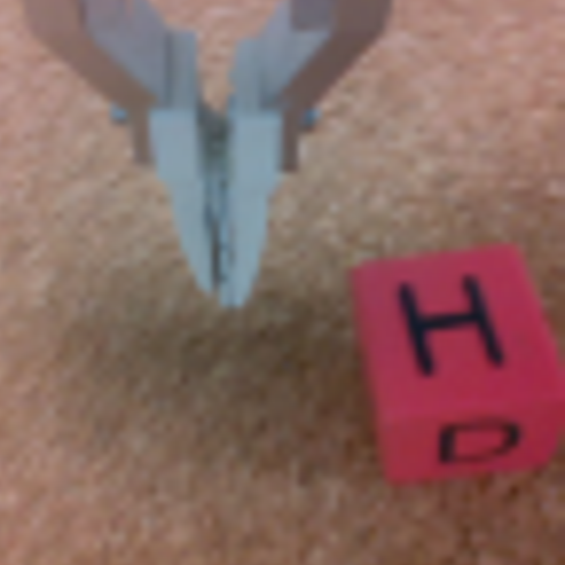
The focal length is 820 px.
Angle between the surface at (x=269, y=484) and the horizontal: 0°
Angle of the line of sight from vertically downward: 33°
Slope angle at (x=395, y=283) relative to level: 2°
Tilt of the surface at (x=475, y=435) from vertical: 4°
